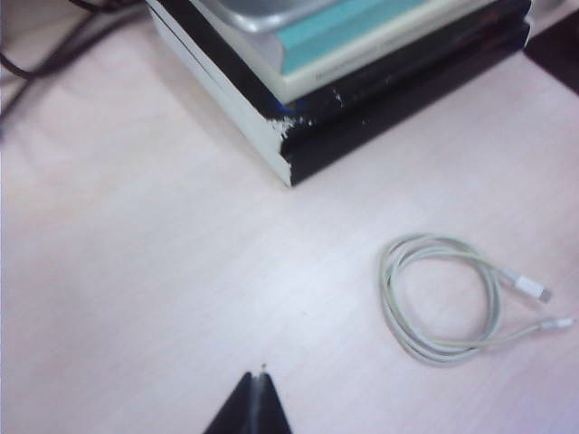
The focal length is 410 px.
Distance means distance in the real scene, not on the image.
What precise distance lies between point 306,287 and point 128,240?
0.129 meters

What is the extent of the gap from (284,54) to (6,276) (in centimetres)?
23.4

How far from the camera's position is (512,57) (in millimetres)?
406

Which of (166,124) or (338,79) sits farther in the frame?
(166,124)

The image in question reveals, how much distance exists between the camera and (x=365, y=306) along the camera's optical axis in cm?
27.9

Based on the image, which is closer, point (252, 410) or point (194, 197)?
point (252, 410)

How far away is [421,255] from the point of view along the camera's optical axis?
0.298 m

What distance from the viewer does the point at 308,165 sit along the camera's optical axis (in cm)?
31.3

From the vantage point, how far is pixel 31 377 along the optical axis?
245mm

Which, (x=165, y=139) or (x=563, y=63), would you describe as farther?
(x=563, y=63)

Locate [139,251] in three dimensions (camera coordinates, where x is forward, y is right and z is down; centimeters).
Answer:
(28.7, -11.0, 2.3)

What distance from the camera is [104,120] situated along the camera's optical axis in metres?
0.338

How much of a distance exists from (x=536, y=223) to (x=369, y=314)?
155mm

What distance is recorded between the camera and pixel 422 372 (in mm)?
261

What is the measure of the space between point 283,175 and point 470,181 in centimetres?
15.2

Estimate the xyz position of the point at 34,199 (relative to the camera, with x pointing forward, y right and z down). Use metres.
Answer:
(0.301, -0.191, -0.014)

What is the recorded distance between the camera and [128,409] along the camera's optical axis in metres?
0.241

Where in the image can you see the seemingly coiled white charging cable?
(443, 298)
